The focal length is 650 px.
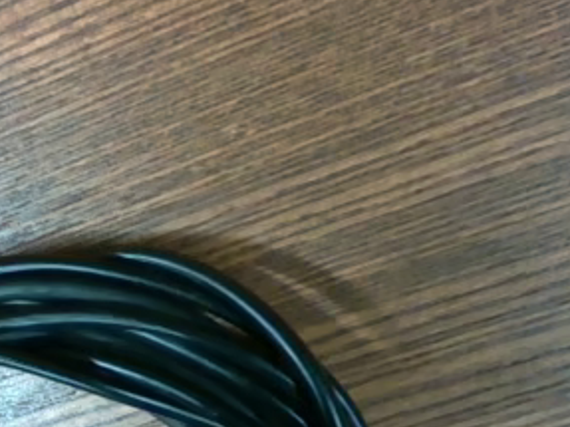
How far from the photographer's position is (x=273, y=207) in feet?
0.35

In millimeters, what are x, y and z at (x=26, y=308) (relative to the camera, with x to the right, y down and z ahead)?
(-43, 16, 104)

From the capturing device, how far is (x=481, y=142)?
0.345ft

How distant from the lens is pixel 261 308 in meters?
0.10

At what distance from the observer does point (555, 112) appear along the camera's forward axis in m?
0.10

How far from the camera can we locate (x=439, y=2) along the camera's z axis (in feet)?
0.34

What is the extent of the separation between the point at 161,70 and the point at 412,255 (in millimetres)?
51

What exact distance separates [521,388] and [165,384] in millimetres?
59

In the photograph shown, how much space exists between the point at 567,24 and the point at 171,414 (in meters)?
0.09

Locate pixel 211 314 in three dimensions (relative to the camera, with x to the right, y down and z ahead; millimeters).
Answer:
(-12, 17, 106)

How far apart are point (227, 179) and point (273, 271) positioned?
1.7cm

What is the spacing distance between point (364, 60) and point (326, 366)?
51 mm

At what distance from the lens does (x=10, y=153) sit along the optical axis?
110 millimetres

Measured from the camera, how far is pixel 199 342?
102 mm

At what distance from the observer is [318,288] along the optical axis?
10.8 centimetres

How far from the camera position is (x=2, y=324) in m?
0.10

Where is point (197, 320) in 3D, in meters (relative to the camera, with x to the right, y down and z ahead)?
(-0.014, 0.018, 0.104)
